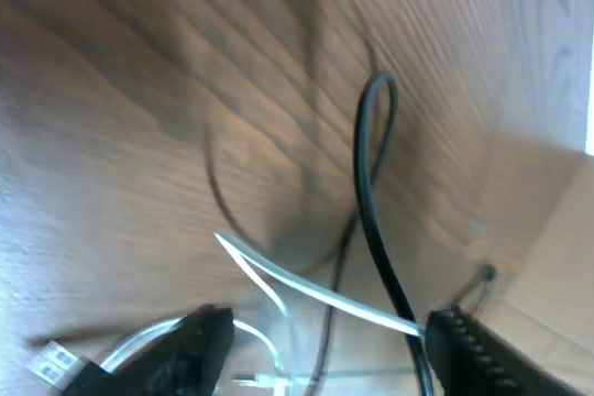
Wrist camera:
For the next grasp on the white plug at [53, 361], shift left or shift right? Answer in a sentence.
For alignment with the white plug at [53, 361], the direction of travel is left.
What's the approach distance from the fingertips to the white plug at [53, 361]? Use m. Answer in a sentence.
The gripper's remaining advance to be level with the white plug at [53, 361] is 0.026m.
